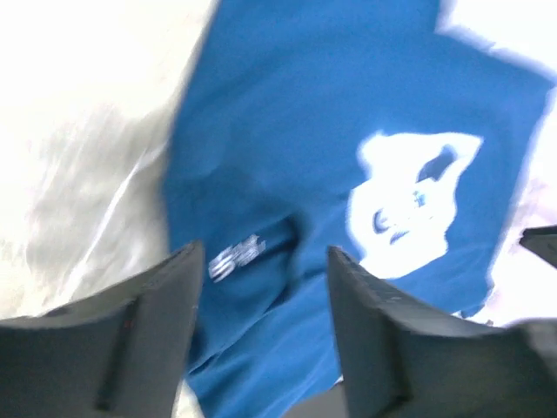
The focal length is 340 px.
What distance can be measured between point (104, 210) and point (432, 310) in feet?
0.56

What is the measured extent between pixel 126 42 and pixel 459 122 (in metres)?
0.35

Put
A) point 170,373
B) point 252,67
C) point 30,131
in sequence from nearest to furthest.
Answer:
point 170,373 < point 30,131 < point 252,67

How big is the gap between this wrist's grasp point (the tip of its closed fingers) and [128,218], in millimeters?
94

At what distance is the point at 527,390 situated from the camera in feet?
0.12

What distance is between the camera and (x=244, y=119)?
213 millimetres

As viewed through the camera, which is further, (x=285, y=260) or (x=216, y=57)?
(x=285, y=260)

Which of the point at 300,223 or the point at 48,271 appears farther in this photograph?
the point at 300,223

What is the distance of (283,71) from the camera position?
0.22m

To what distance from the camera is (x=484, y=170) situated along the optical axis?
0.46 m

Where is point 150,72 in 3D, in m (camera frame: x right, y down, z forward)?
(-0.067, -0.074, 0.180)

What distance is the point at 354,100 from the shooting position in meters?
0.27

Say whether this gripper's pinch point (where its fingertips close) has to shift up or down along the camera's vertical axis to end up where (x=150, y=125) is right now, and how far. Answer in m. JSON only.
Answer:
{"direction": "up", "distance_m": 0.065}

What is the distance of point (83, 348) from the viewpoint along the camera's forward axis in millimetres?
61

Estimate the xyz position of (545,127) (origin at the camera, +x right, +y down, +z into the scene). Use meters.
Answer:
(0.440, -0.137, 0.553)

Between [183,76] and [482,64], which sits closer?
[183,76]

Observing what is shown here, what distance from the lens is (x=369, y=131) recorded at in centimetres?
28.8

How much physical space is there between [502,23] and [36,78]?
0.45m

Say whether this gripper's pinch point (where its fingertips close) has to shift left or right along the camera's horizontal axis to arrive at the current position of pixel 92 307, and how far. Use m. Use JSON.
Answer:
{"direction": "left", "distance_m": 0.037}

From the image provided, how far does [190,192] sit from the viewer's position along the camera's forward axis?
8.17 inches

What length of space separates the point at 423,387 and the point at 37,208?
0.18 m

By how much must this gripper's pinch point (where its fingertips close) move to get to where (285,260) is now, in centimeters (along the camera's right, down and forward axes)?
(1.2, 1.9, 10.6)

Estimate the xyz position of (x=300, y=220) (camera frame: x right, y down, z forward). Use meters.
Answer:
(0.018, 0.007, 0.259)

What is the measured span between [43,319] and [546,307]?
85.4cm

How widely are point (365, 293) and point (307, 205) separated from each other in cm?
17.3

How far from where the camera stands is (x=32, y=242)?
0.560ft

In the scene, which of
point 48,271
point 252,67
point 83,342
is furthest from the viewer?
point 252,67
